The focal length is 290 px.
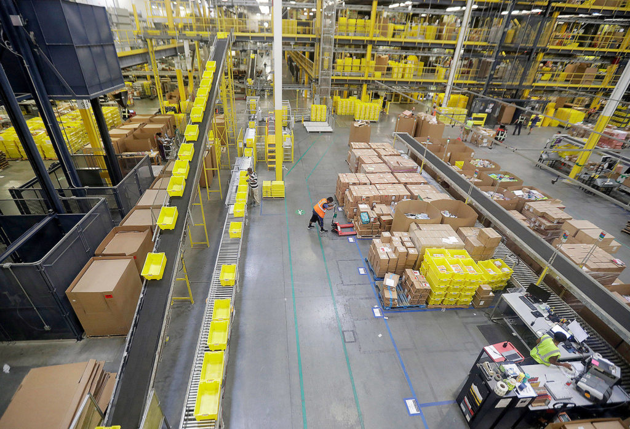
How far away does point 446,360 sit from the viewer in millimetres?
5984

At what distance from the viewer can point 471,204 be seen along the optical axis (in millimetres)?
9078

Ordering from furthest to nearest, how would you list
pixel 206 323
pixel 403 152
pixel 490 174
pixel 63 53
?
pixel 403 152, pixel 490 174, pixel 63 53, pixel 206 323

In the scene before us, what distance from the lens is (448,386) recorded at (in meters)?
5.54

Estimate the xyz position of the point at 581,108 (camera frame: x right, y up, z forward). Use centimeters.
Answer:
(2212, 880, 2391)

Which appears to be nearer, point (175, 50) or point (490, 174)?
point (490, 174)

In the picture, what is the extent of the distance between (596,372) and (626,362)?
5.06 feet

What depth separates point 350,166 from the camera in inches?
547

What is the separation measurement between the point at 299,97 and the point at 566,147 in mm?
22070

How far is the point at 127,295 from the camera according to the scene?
19.3ft

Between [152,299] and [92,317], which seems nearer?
[152,299]

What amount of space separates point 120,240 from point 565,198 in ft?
54.7

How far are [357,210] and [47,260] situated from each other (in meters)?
7.75

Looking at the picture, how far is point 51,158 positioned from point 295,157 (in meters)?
11.5

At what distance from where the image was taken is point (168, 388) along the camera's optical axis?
5195 mm

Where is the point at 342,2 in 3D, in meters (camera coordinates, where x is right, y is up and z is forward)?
(1.86, 14.07, 19.12)

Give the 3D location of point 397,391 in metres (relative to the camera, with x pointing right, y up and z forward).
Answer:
(1.55, -3.31, 5.39)

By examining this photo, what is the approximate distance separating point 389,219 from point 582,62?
27.0 metres

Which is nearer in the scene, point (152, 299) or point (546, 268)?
point (152, 299)

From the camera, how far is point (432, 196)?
383 inches

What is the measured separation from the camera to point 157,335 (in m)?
3.82

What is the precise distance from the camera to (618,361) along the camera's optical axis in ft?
18.4

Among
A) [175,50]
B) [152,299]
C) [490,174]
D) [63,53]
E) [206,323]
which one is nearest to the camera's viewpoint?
[152,299]
